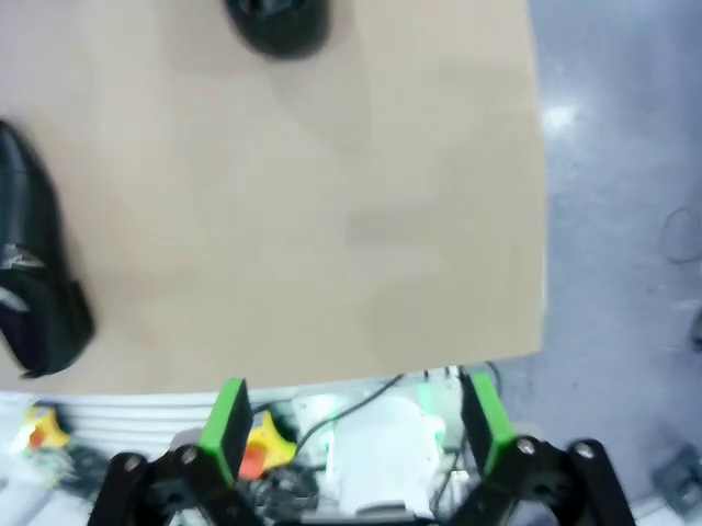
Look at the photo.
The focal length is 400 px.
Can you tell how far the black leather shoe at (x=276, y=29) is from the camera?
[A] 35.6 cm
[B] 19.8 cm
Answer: B
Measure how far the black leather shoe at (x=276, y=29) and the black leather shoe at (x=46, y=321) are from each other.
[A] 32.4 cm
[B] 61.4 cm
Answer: A
